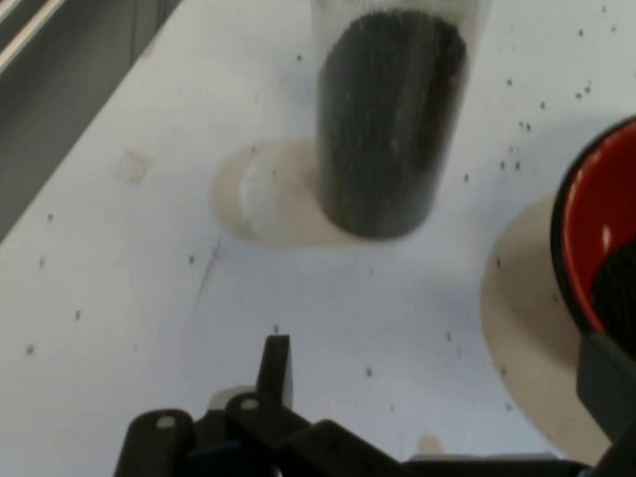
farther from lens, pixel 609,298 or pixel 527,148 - Pixel 527,148.
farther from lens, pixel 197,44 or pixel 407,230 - Pixel 197,44.
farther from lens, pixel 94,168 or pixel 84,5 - Pixel 84,5.
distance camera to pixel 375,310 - 0.317 metres.
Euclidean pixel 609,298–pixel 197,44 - 0.276 metres.
